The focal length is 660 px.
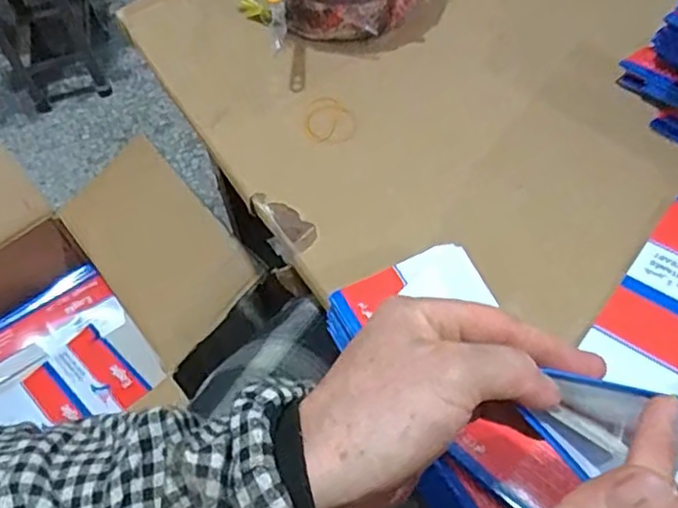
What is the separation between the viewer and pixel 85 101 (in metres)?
1.77

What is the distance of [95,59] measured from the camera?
6.352 ft

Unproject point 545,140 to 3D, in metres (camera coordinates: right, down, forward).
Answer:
(0.174, -0.096, 0.565)

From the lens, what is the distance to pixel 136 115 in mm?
1720

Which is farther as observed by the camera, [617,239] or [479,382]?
[617,239]

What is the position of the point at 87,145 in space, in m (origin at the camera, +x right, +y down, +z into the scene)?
(-0.659, -0.286, 1.706)

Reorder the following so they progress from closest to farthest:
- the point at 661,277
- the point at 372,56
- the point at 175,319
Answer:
the point at 661,277
the point at 372,56
the point at 175,319

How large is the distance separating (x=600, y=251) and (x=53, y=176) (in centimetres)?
149.4

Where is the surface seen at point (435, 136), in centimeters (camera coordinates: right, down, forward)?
(8.5, -10.3, 58.1)

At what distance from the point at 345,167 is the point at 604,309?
23.5 centimetres

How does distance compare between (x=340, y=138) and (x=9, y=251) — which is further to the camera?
(x=9, y=251)

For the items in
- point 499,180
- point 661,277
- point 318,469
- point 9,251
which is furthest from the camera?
point 9,251

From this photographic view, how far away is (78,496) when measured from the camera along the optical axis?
25.7 cm

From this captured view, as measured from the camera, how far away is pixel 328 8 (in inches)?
24.21

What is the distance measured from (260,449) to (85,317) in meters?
0.99

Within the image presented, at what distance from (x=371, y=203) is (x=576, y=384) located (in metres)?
0.30

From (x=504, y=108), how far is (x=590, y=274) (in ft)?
0.58

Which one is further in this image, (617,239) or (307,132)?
(307,132)

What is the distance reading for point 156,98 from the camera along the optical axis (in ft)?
5.76

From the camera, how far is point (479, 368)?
0.771 feet

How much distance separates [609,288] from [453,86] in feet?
0.77

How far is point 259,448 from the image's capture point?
227 mm

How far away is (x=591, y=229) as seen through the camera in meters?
0.51
